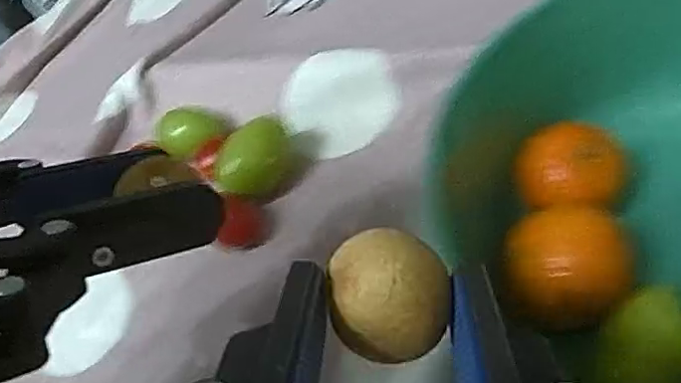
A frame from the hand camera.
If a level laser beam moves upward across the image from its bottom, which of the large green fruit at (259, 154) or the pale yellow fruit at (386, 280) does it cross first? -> The pale yellow fruit
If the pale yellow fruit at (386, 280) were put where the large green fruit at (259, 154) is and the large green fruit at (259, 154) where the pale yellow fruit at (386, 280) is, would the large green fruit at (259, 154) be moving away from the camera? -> No
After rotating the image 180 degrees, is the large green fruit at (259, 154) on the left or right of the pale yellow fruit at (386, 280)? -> Right
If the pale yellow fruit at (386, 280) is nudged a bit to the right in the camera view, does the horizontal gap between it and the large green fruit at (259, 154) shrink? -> No
